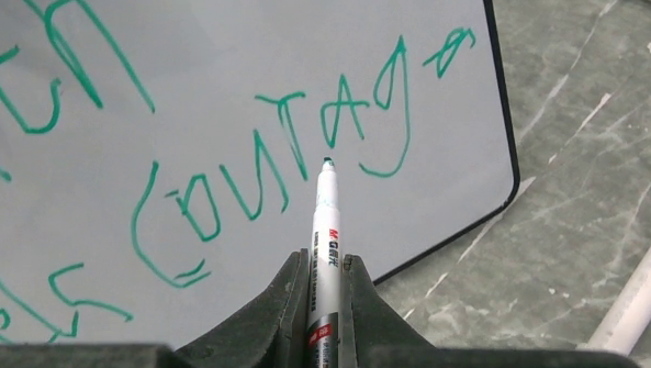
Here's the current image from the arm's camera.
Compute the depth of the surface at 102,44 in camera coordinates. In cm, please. 23.9cm.
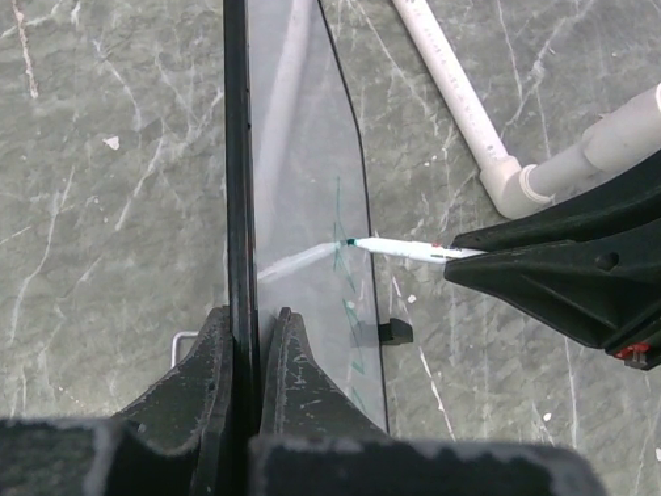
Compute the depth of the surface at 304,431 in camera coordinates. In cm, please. 7.4cm.
